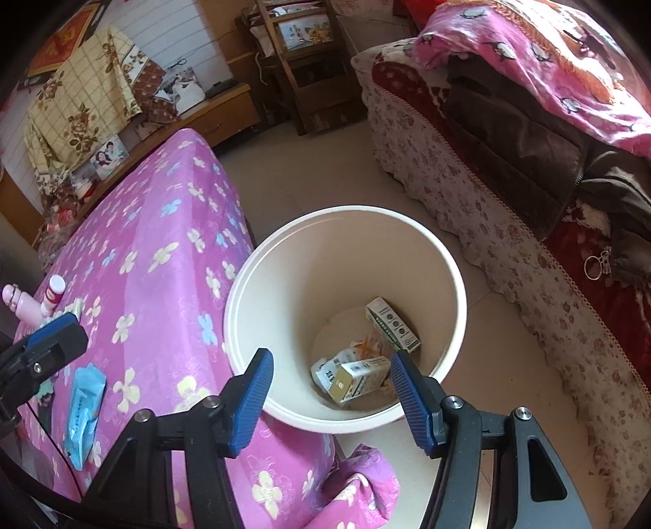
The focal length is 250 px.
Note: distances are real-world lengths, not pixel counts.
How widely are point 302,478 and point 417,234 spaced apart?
29.5 cm

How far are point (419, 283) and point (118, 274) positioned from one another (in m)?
0.420

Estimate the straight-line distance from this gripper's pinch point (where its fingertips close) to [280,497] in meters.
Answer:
0.140

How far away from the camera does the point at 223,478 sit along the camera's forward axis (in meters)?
0.045

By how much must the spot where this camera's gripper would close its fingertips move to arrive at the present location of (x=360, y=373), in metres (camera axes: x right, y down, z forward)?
(0.044, 0.092, 0.227)

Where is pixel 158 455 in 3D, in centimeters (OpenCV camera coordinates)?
(-5.5, 5.4, 5.2)

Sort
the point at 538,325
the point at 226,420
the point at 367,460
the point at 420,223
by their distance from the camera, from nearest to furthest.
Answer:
1. the point at 226,420
2. the point at 367,460
3. the point at 538,325
4. the point at 420,223

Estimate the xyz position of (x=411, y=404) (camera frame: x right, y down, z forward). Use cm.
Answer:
(3.2, 4.5, 8.6)

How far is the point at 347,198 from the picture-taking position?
0.856 metres

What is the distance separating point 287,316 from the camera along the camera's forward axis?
396 millimetres

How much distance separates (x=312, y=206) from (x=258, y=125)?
1.002m

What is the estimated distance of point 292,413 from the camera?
21.2 cm

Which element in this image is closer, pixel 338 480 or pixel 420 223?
pixel 338 480

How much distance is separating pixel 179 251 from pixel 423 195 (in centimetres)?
67.6

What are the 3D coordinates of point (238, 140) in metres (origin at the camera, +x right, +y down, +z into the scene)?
(-0.605, -0.968, 1.376)

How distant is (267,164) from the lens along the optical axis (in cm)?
113.7

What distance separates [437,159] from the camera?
48.7 cm

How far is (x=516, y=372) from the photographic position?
453mm

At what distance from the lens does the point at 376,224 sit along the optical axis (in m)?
0.312

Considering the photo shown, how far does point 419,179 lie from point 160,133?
54.49 inches

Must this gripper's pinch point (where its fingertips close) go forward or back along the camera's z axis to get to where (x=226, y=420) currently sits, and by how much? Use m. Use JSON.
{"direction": "back", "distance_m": 0.061}

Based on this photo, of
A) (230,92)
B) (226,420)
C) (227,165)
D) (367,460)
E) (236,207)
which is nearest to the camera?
(226,420)

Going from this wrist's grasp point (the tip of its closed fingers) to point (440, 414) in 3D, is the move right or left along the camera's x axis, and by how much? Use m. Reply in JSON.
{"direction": "right", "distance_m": 0.036}

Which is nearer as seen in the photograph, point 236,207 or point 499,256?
point 499,256

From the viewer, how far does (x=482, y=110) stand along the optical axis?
10.20 inches

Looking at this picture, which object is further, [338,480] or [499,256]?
[499,256]

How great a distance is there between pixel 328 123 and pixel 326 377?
125.7 centimetres
